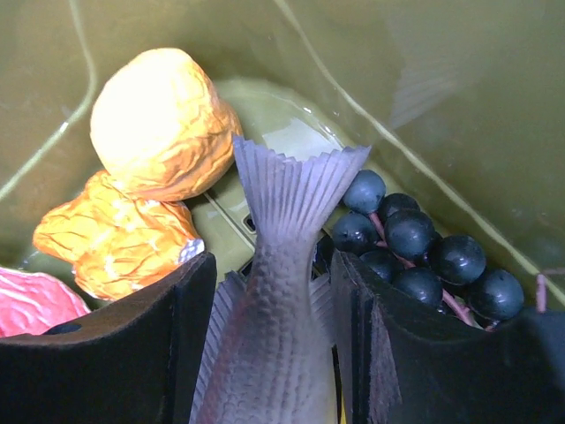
3D distance between the point at <488, 255> and the point at <335, 76> (centimetres): 8.5
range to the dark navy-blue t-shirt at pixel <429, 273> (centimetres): No dark navy-blue t-shirt in this image.
grey toy fish (x, y): <276, 309>
closest between the point at <206, 224> and the point at <179, 34>: point at <179, 34>
